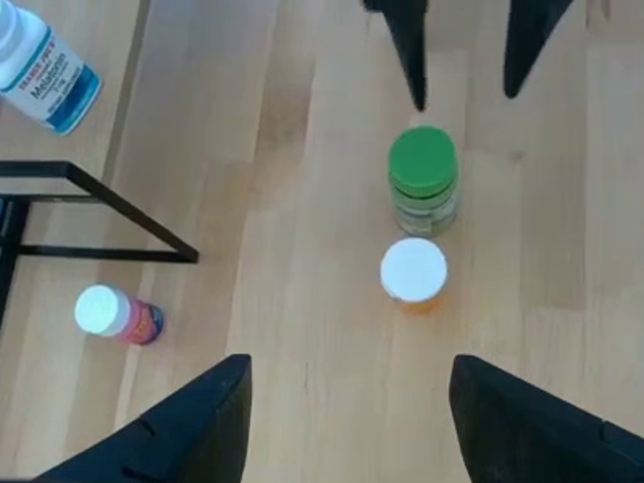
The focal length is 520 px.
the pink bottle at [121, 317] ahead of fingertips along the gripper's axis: 27.8 centimetres
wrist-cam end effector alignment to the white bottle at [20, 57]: 17.4 centimetres to the left, then 8.2 centimetres up
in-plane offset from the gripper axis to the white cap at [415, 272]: 6.7 centimetres to the right, then 5.4 centimetres down
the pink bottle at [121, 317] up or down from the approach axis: down
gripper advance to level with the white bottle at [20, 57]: 22.9 centimetres
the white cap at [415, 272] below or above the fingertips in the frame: above
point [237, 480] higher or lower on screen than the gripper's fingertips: lower
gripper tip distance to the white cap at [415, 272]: 26.7 centimetres
